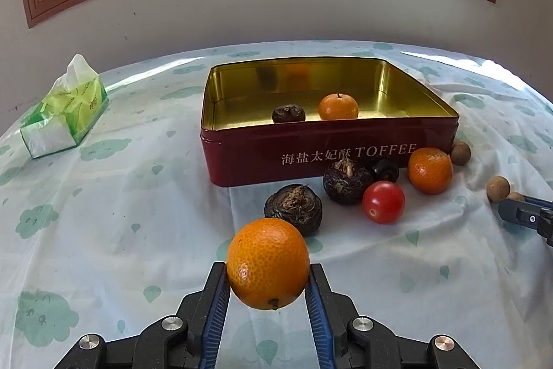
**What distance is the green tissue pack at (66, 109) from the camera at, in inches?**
Somewhere near 11.0 inches.

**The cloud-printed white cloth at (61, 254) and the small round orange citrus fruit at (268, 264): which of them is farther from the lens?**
The cloud-printed white cloth, by depth.

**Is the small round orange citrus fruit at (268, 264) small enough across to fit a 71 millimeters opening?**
yep

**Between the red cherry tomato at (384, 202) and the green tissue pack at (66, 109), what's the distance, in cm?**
They're about 37.2 centimeters apart.

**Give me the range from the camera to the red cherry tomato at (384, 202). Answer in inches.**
The camera is 6.9 inches from the red cherry tomato at (384, 202).

